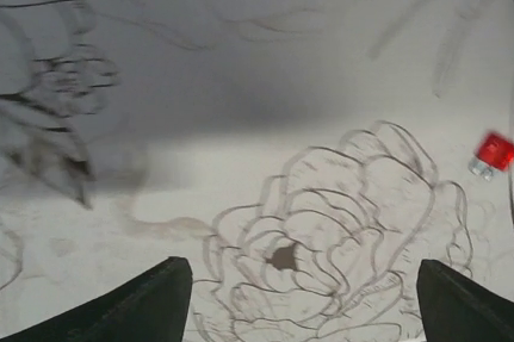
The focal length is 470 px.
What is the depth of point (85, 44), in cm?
14.2
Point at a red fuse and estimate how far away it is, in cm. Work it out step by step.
Pixel: (496, 153)
Endpoints: (481, 175), (507, 140)
Span in pixels = sqrt((507 - 481)^2 + (175 - 140)^2) = 44 px
Actual span ≈ 1.9 cm
Depth = focal length * actual span / span in pixels = 470 * 1.9 / 44 = 20.3 cm
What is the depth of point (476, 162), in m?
0.205
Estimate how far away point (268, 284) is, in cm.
21.0
